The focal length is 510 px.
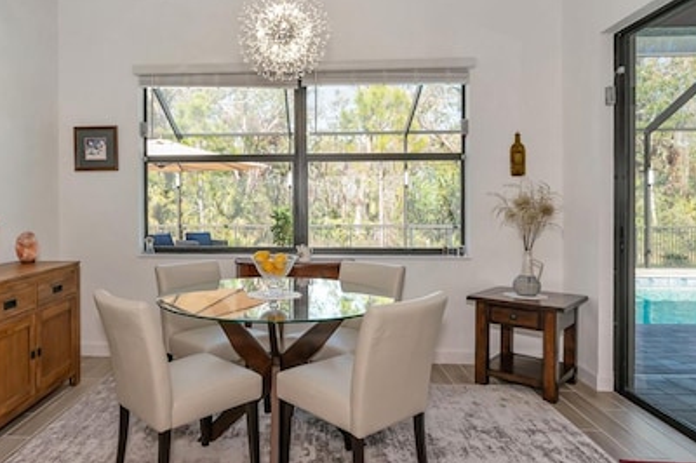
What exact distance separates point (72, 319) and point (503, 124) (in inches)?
139

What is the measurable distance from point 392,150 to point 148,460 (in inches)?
115

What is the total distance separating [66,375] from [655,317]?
3.81 m

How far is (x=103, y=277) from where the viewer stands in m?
4.05

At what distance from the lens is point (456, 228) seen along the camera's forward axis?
432 centimetres

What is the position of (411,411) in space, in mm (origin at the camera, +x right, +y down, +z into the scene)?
(253, 758, 2210)

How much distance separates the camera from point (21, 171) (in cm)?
343

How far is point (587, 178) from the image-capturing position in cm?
380

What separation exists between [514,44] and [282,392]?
3.29 metres

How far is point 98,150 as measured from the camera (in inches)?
157

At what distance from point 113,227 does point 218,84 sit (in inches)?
57.8

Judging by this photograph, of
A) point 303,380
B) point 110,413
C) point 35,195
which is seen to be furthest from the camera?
point 35,195

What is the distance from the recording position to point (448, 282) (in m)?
4.20

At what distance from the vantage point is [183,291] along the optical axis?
2761 millimetres

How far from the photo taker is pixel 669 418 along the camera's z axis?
3202 mm

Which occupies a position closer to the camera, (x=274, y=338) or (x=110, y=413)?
(x=274, y=338)

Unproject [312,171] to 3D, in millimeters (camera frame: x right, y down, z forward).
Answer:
(-320, -507, 4242)

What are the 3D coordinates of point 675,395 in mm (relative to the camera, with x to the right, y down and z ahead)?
(1868, 948, 3226)

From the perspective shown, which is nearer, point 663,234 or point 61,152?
point 663,234

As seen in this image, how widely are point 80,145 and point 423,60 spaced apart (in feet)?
9.44

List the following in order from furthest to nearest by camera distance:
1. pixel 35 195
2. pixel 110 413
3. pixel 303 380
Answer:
pixel 35 195 → pixel 110 413 → pixel 303 380

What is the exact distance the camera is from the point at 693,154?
305 centimetres
